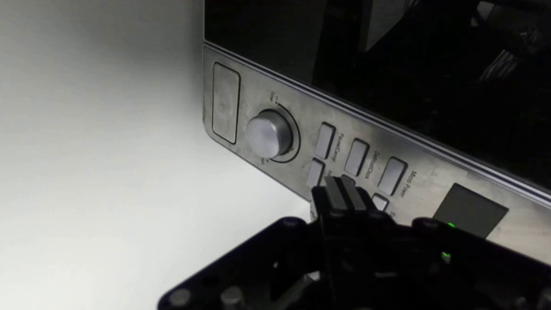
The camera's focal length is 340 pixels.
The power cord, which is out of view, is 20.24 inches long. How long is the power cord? The power cord is 20.24 inches long.
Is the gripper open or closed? It looks closed.
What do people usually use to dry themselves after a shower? A towel
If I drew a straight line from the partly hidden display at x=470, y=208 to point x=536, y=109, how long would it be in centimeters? 5.3 cm
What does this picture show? A black robot gripper is in front of the silver control panel of what looks like a microwave, seen at a tilted angle beside a pale surface.
